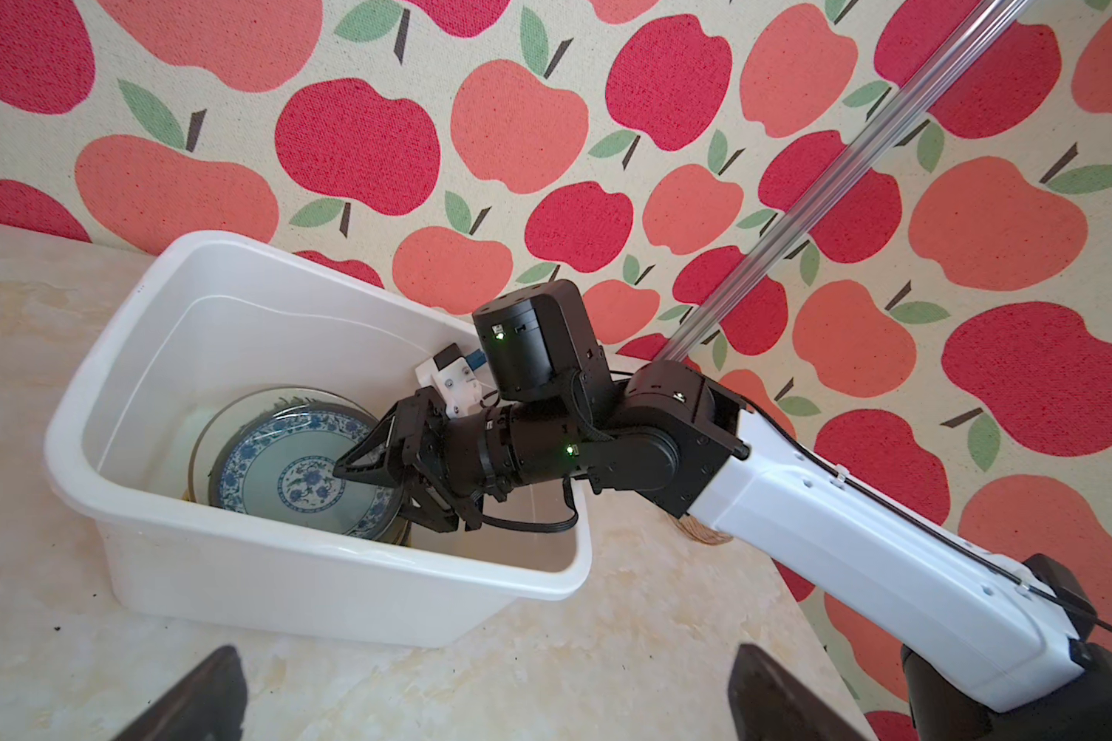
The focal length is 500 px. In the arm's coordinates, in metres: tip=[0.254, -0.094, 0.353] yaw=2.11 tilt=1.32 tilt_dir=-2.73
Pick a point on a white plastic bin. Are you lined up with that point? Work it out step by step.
White plastic bin: at (95, 380)
Where the gripper would land if it went straight down: below the image
Error right in the image ≈ -0.151 m
Error up in the image ≈ 0.163 m
Image right, in the arm's axes = (cos(yaw), sin(yaw)) = (cos(2.11), sin(2.11)) = (-0.513, 0.858)
Image up, in the arm's axes = (-sin(yaw), cos(yaw)) = (-0.858, -0.513)
Move = error right × image right + error up × image up = -0.151 × (-0.513, 0.858) + 0.163 × (-0.858, -0.513) = (-0.062, -0.213) m
Goal = tip + move = (0.254, -0.094) + (-0.062, -0.213) = (0.192, -0.307) m
Length of the move = √((-0.062)² + (-0.213)²) = 0.222 m
Lined up (within 0.02 m)? 0.222 ≥ 0.02, so no
